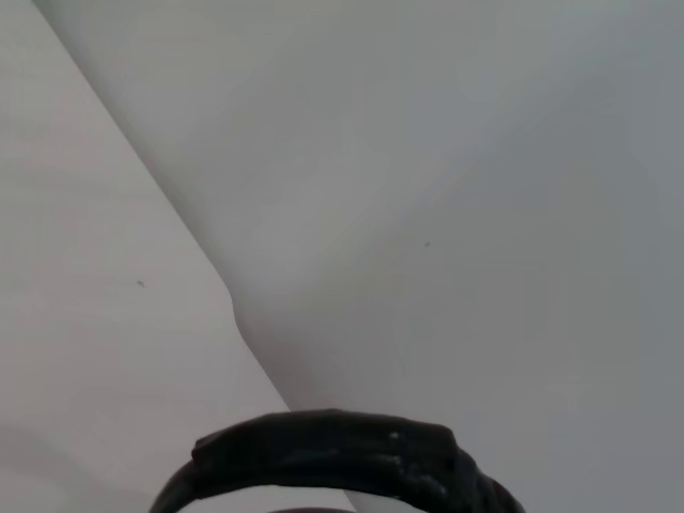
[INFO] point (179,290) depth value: 478 millimeters
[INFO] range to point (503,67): 444 millimeters
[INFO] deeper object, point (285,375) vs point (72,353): Point (285,375)
